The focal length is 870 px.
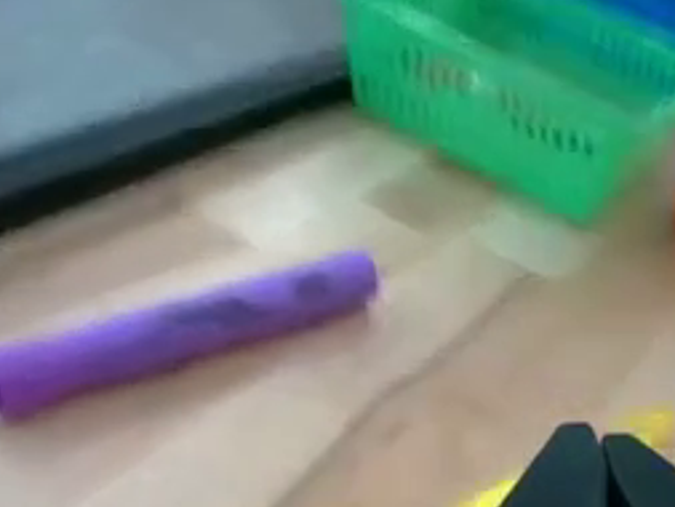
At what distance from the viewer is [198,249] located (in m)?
0.312

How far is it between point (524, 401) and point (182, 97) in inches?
7.30

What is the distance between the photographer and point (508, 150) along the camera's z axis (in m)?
0.363

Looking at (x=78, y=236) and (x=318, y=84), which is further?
(x=318, y=84)

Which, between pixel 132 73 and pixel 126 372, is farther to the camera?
pixel 132 73

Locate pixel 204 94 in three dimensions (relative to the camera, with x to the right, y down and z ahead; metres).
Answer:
(-0.050, -0.062, 0.369)

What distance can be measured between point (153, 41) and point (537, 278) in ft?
6.985

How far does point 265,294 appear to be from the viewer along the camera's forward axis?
0.272 m

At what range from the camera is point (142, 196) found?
13.15 inches

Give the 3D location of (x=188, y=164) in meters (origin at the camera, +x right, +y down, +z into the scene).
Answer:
(-0.054, -0.033, 0.354)

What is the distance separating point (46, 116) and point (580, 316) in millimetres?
1825

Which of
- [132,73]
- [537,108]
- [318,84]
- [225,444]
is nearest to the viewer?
[225,444]

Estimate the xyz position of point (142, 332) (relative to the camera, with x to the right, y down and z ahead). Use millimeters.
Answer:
(-52, 22, 254)

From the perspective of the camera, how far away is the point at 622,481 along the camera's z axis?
0.083m

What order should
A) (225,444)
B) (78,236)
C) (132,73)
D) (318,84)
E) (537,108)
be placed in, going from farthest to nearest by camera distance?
1. (132,73)
2. (318,84)
3. (537,108)
4. (78,236)
5. (225,444)

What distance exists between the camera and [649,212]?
379mm

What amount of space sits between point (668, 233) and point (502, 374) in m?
0.136

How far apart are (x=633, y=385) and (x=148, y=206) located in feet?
0.597

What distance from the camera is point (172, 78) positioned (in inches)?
86.16

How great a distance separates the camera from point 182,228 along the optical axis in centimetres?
32.1

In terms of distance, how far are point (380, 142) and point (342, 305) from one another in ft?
0.411

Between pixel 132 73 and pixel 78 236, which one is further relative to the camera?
pixel 132 73

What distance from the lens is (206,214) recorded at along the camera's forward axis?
1.084 feet
